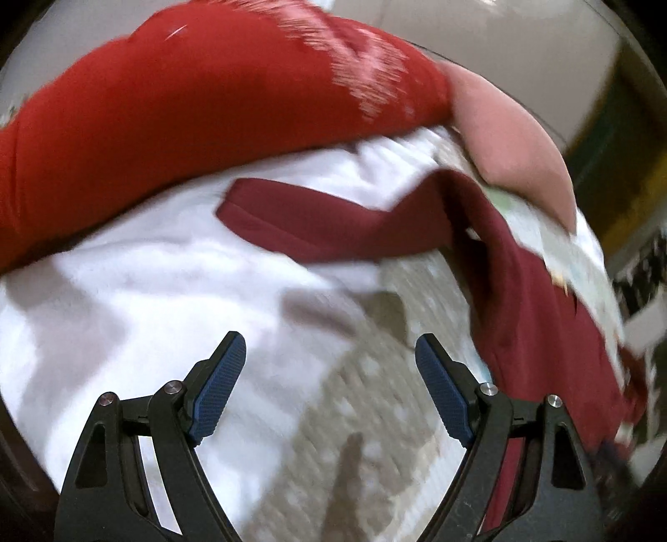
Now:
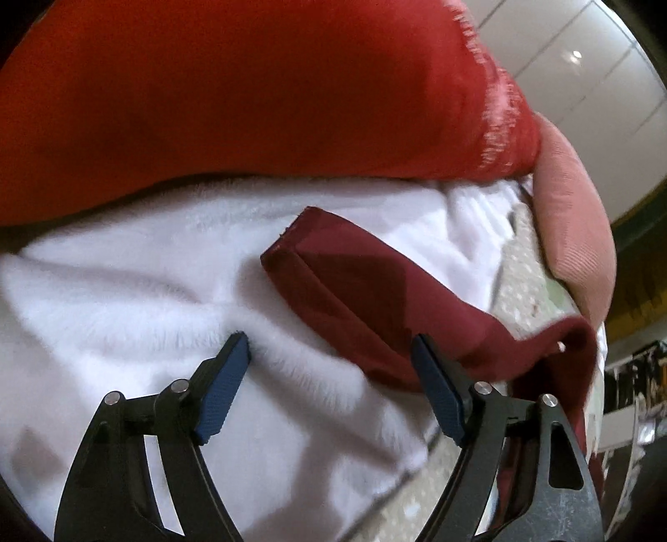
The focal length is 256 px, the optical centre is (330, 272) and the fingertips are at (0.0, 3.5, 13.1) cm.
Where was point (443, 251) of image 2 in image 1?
[352, 184]
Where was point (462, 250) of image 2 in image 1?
[367, 180]
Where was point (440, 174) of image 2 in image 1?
[333, 137]
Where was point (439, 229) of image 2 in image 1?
[347, 172]
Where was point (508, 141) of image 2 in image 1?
[393, 94]
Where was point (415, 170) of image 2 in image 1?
[304, 139]
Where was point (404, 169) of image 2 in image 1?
[298, 141]
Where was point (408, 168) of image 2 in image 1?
[300, 139]
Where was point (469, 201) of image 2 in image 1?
[376, 149]
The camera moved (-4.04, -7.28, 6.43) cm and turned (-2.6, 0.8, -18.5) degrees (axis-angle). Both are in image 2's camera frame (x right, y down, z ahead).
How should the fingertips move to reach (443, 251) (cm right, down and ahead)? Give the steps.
Match in image 1: (352, 184)
Lens distortion: small
Without the rotation = (352, 184) rotated by (2.6, -0.8, 18.5) degrees = (378, 182)
Parallax in y = 182 - 251 = -69 px
Pixels from centre = 182 - 272 = -90 px
Depth = (focal length · move down - pixels from centre · move ahead) / parallax = (256 · (-7.28) - (-90) · 6.43) / (-69) = (-1863.68 - (-578.7)) / (-69) = -1284.98 / (-69) = 18.6 cm
Right of the camera ≈ 8.9 cm
Down from the camera ≈ -1.6 cm
Offset = (right, down, depth) - fingertips = (8.9, -1.6, 18.6) - (0.0, 3.5, 13.1) = (8.9, -5.1, 5.5) cm
Between the fingers? no
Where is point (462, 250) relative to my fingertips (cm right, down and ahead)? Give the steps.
Match in image 1: (367, 180)
Lens distortion: too large to triangulate
Depth ≈ 19.3 cm
Right of the camera ≈ 11.0 cm
Down from the camera ≈ -1.8 cm
Offset = (right, down, depth) - fingertips = (11.0, -1.8, 19.3) - (0.0, 3.5, 13.1) = (11.0, -5.3, 6.2) cm
Between the fingers? no
